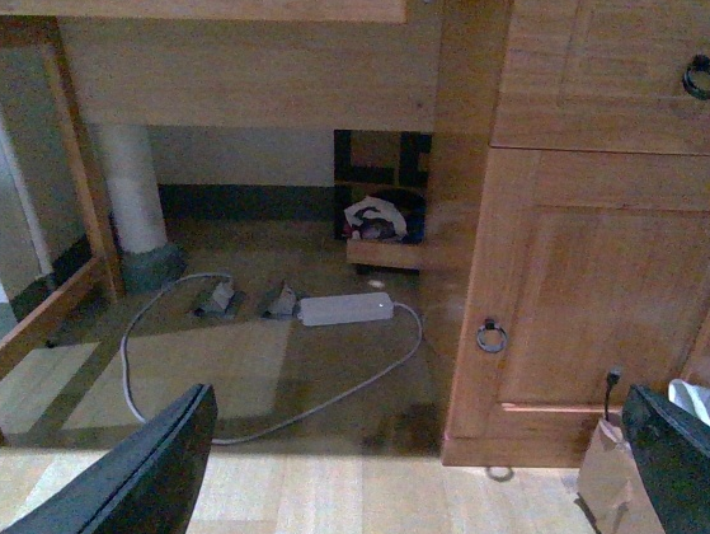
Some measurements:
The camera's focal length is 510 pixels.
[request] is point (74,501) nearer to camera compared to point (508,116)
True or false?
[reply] true
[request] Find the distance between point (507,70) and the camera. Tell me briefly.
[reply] Approximately 53 cm.
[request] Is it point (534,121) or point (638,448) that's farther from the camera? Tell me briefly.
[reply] Probably point (534,121).
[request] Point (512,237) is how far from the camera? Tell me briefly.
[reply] Estimated at 62 cm.
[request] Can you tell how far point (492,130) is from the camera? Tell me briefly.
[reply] The depth is 57 cm.
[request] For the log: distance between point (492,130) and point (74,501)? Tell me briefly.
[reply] The distance is about 56 cm.
